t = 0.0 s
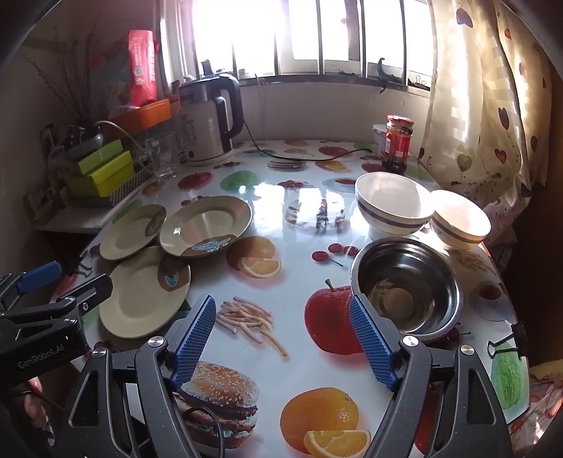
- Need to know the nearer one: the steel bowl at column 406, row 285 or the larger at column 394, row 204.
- The steel bowl
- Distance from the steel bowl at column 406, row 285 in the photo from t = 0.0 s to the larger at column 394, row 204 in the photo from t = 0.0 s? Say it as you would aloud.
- One hundred fourteen millimetres
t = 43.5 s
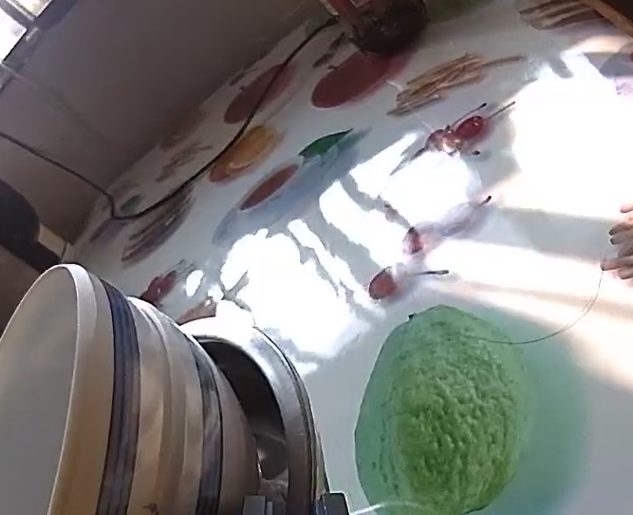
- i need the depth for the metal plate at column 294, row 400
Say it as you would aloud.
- One hundred thirty-six millimetres
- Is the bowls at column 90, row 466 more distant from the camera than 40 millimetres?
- Yes
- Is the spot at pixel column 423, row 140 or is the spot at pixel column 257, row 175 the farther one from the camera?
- The spot at pixel column 257, row 175
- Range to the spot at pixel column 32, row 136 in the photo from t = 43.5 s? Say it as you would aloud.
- Seven hundred five millimetres
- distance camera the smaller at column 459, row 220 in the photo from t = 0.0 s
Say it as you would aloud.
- Two hundred fifty-eight millimetres
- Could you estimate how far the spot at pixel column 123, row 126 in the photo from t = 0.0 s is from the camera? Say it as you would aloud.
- Four hundred seventy-five millimetres
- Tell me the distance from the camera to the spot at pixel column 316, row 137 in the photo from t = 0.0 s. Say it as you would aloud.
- Six hundred sixty-three millimetres
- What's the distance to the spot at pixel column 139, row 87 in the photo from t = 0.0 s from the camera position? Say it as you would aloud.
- Four hundred sixty-two millimetres
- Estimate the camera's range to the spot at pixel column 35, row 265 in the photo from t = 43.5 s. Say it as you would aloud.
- Six hundred eight millimetres
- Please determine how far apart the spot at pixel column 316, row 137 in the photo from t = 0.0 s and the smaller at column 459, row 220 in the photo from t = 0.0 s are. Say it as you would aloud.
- Five hundred thirty-eight millimetres
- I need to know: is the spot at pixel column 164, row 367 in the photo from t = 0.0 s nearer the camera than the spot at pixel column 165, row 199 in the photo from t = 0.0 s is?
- Yes
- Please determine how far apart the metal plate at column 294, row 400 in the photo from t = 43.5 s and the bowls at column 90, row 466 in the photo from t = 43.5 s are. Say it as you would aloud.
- Fifty-eight millimetres
